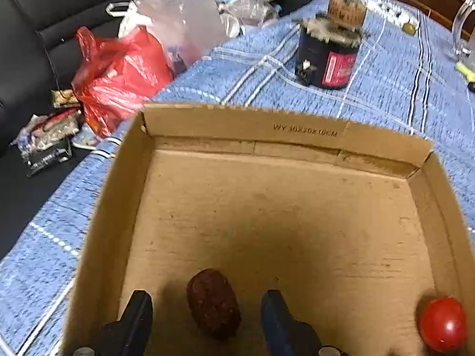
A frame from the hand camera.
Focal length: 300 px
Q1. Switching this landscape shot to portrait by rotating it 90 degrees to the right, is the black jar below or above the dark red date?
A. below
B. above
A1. A

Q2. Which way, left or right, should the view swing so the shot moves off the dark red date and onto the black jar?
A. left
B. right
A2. B

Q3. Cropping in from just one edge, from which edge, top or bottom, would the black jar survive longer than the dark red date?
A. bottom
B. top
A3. A

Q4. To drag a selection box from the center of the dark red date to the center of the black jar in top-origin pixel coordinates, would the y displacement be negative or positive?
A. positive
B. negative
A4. B

